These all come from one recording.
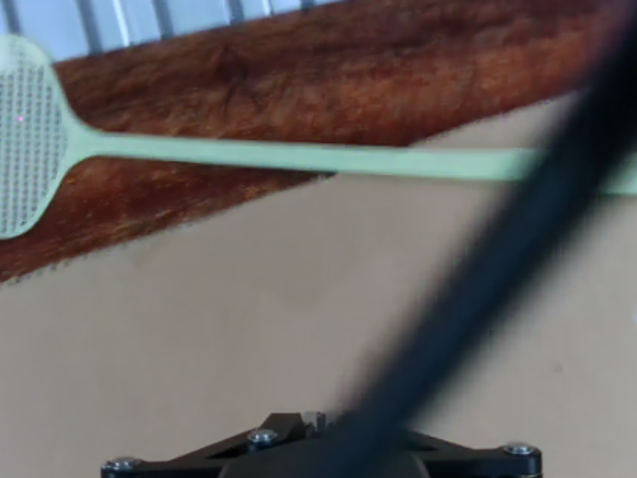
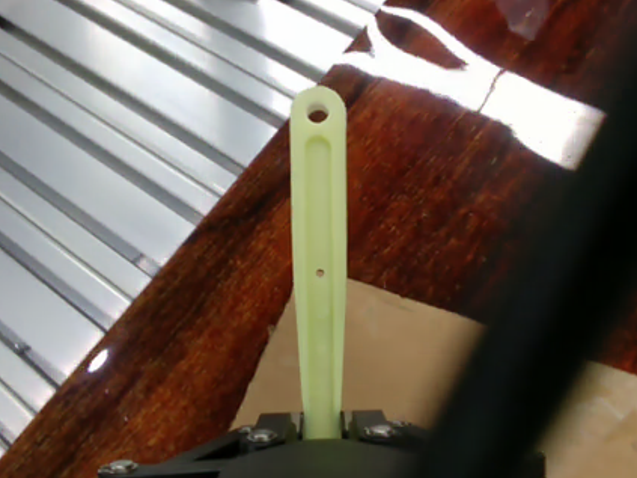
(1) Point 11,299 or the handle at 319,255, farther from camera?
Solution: point 11,299
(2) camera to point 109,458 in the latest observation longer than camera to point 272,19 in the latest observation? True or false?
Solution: false
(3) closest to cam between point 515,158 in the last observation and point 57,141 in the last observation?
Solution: point 515,158 in the last observation
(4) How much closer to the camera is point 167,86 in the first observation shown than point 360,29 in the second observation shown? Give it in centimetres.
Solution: 6.2
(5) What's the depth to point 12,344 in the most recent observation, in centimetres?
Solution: 39.4
